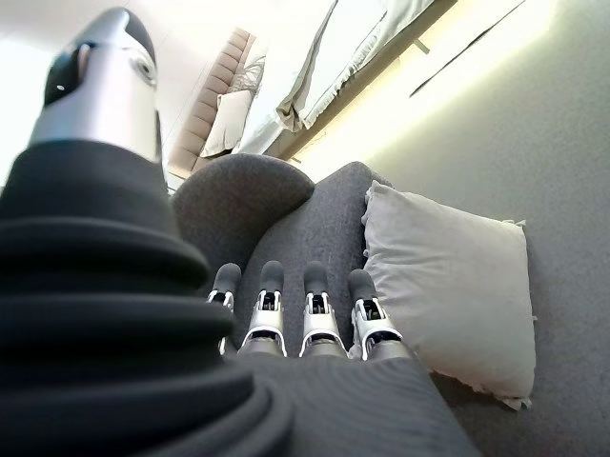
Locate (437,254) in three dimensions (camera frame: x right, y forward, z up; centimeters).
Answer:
(28.5, 55.2, -7.9)

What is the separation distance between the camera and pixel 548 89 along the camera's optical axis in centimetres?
78.4

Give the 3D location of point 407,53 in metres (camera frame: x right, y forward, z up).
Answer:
(0.514, 1.234, 0.648)

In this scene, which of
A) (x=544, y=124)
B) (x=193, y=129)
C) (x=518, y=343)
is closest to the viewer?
(x=518, y=343)

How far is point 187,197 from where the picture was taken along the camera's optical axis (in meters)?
1.02

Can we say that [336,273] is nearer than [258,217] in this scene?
Yes

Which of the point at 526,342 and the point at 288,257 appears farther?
the point at 288,257

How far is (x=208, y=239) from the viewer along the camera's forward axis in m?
1.04

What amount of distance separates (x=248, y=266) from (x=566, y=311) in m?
0.81

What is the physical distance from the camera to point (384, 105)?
4.629ft

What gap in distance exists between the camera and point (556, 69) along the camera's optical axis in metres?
0.79

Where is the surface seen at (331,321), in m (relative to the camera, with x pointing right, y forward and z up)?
(0.022, 0.131, -0.048)

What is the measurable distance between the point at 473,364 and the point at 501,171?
1.705ft

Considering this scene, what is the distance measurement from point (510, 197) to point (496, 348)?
1.324 ft

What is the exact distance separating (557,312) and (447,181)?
452 mm

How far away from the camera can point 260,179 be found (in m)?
0.90

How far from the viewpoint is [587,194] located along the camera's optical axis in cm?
62.1

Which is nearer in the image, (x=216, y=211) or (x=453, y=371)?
(x=453, y=371)

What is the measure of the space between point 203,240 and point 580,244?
3.194 ft

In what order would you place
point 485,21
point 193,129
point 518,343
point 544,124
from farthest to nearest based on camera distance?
point 193,129 → point 485,21 → point 544,124 → point 518,343

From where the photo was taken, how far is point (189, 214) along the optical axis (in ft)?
3.41

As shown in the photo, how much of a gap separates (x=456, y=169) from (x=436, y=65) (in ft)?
1.77

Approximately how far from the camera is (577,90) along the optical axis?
2.371 feet
